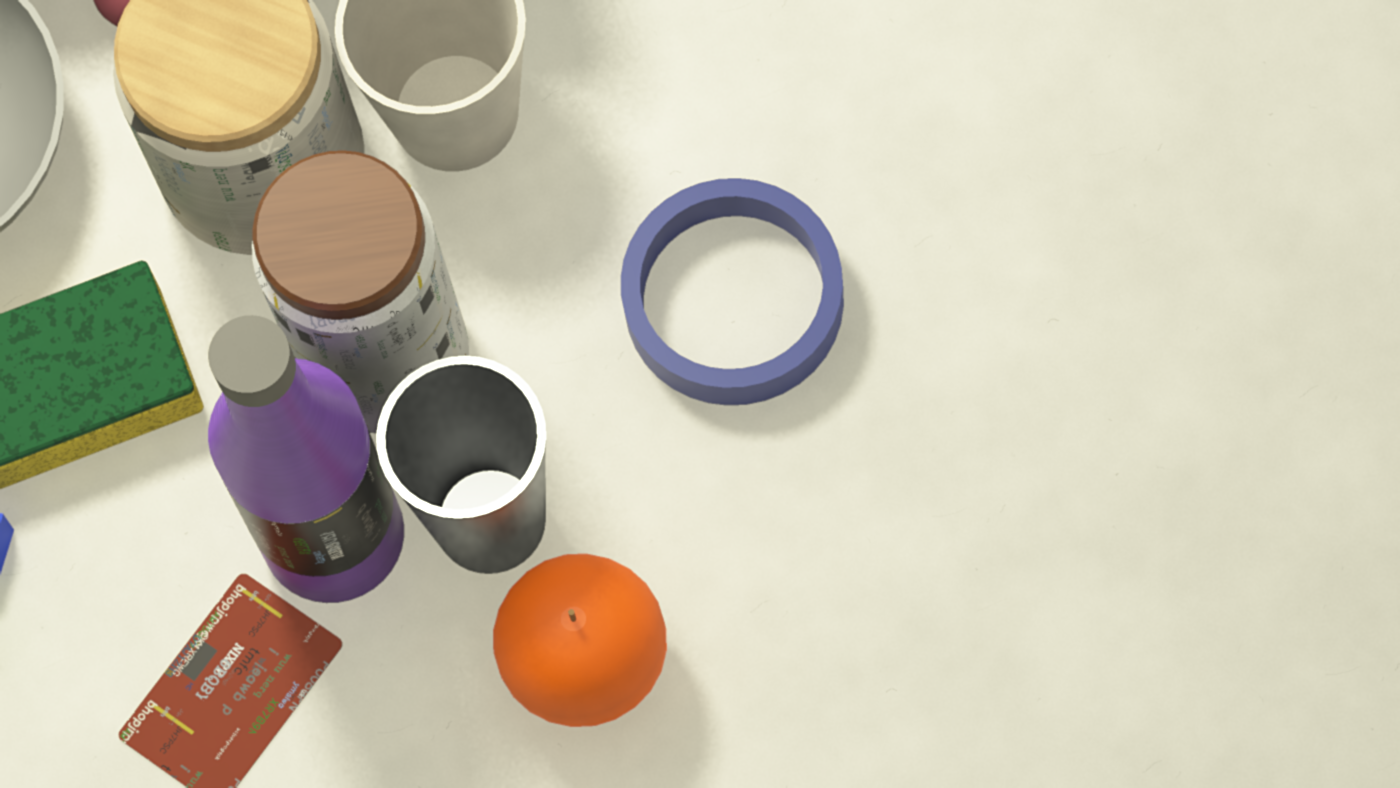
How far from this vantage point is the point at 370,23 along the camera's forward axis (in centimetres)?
186.4

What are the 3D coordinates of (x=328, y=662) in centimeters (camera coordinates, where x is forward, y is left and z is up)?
(184.5, 15.3, -11.0)

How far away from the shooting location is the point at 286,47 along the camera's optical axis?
1793 millimetres

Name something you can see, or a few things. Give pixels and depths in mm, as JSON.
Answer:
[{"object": "jar", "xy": [356, 274], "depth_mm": 1734}]

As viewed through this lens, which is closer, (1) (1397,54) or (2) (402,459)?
(2) (402,459)

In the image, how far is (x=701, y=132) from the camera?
6.267 feet

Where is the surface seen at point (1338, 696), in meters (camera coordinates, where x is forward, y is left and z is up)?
(1.818, -0.258, -0.122)

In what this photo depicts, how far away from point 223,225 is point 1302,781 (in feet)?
1.635

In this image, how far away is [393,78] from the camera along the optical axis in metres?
1.906

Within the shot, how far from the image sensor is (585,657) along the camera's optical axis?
1.776m

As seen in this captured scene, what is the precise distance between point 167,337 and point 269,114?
12.6cm

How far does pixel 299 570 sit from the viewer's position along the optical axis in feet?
5.937

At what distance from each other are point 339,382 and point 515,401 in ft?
0.267

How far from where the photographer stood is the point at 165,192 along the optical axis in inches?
73.64

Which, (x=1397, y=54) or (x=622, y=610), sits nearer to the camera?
(x=622, y=610)

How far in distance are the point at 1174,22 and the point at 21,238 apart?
1.638 ft

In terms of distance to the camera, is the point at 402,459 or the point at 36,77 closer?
the point at 402,459

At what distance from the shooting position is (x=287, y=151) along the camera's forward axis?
5.931ft
